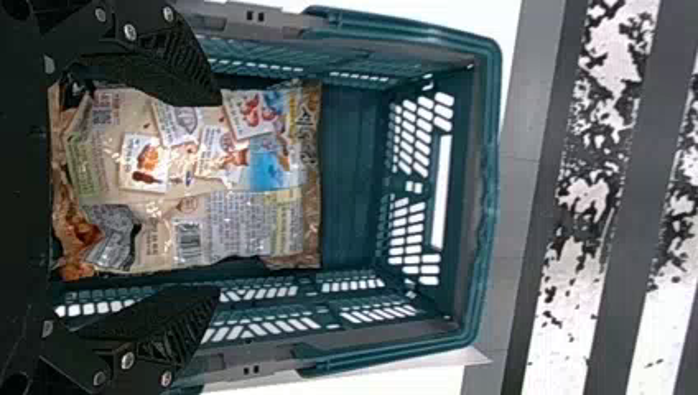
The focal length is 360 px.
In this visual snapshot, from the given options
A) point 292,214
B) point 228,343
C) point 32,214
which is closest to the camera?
point 32,214

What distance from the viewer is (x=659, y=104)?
1.62 meters

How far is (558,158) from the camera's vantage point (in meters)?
1.46

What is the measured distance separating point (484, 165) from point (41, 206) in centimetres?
22.8

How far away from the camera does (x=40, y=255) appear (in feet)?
0.45

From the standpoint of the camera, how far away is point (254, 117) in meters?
0.28

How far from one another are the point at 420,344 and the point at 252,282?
0.544 ft

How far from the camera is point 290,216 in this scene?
30.4cm

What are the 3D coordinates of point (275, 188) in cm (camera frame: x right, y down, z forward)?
(-6.0, -0.6, 29.3)

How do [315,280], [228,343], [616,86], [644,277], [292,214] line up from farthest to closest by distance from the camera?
[644,277] > [616,86] > [315,280] > [292,214] > [228,343]

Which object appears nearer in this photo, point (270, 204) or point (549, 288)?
point (270, 204)

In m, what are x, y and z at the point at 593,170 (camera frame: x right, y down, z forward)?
(1.061, -0.111, 1.538)

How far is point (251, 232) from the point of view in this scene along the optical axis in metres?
0.29

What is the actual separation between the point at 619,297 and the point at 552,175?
0.80 m

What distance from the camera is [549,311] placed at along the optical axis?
1.57 metres

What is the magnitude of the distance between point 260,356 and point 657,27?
6.904 ft

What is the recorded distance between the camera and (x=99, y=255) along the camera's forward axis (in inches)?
10.33

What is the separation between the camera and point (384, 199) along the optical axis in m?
0.36

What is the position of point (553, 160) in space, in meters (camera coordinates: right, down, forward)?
(0.839, -0.145, 1.455)

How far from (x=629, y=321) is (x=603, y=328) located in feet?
0.61

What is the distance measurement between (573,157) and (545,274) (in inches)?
20.11

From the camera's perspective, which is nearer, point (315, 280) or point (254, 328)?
point (254, 328)

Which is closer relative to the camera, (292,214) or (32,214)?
(32,214)
